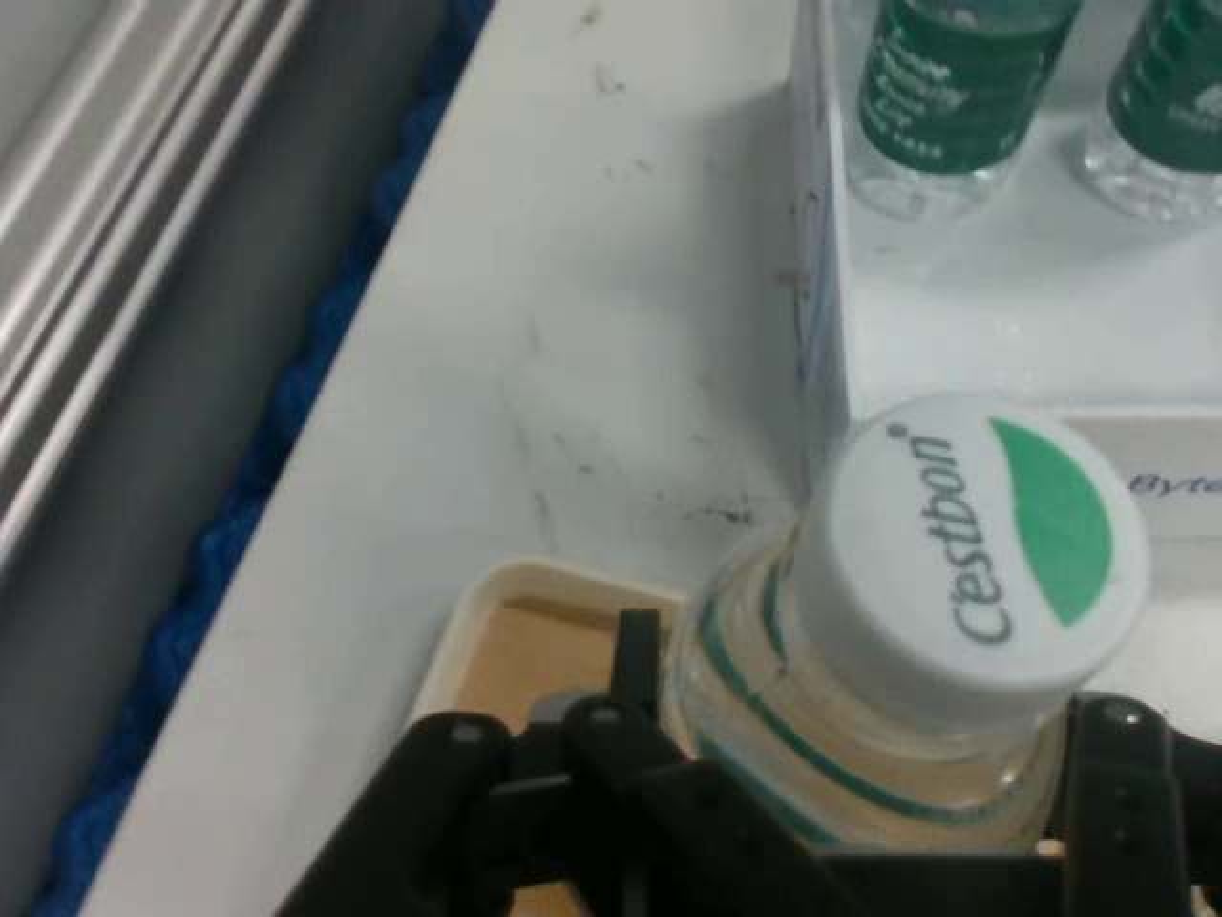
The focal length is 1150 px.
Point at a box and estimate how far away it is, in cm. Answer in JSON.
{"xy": [1072, 306], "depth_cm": 40.7}
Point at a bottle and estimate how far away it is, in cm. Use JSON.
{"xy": [957, 75], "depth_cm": 35.9}
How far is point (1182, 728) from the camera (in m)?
0.341
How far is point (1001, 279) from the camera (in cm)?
41.3
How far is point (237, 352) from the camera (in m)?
0.596
